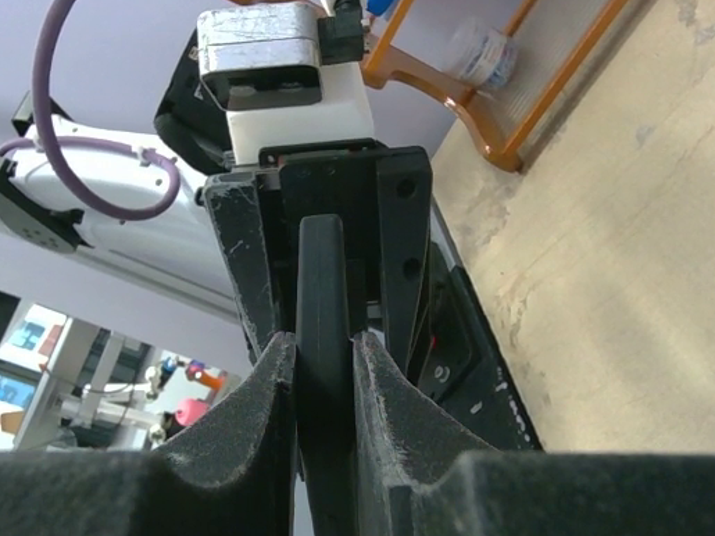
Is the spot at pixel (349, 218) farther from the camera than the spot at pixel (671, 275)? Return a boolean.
False

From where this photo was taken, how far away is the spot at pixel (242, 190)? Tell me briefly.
It's roughly 23.4cm from the lens.

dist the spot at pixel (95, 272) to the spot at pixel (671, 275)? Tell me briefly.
~82.9cm

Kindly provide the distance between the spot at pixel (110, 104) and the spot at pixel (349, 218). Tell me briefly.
The distance is about 59.9cm.

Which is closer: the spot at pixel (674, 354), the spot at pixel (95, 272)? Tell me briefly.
The nearer one is the spot at pixel (674, 354).

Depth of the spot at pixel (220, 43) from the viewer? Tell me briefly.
The spot at pixel (220, 43) sits about 20.7cm away.

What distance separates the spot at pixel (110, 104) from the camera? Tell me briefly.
Roughly 73.4cm from the viewpoint.

